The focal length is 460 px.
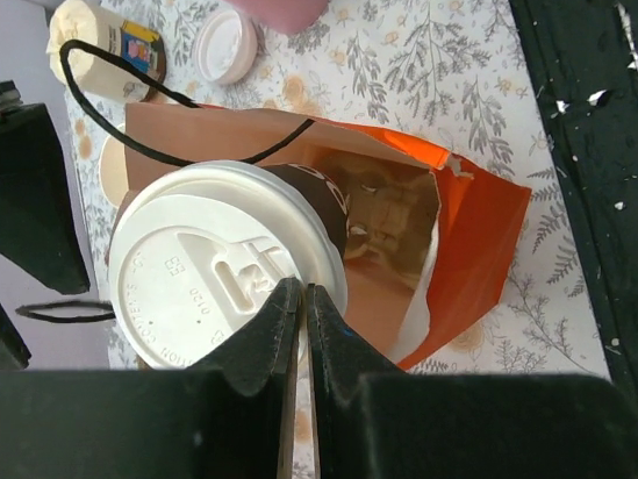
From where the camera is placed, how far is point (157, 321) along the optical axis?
0.164m

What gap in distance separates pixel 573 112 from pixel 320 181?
0.299 m

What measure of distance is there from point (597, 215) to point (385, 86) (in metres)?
0.236

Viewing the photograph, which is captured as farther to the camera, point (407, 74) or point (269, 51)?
point (269, 51)

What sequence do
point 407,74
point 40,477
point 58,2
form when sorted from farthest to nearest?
point 58,2 > point 407,74 > point 40,477

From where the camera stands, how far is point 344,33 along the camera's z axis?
0.502 metres

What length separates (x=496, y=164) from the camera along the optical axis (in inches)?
16.70

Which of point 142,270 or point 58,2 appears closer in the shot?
point 142,270

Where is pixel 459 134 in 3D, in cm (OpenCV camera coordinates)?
(13.5, -10.1, 44.1)

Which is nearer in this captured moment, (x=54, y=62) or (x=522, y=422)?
(x=522, y=422)

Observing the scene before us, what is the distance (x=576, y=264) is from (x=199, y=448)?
0.429 m

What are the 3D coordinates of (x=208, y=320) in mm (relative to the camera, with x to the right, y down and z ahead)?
(-39, 28, 160)

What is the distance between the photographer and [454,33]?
44.0 centimetres

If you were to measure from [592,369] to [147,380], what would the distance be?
0.444 metres

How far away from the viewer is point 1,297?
66.6 centimetres

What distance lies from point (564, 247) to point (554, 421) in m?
0.416

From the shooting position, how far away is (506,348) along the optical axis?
42.5 centimetres

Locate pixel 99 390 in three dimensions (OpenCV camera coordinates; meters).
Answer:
(-0.015, 0.011, 0.031)

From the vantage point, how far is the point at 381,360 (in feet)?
0.264

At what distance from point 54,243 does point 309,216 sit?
12.8cm

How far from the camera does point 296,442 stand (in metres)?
0.101

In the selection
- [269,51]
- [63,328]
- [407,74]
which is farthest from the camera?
[63,328]

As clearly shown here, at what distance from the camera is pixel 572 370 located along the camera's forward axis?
39.7 cm
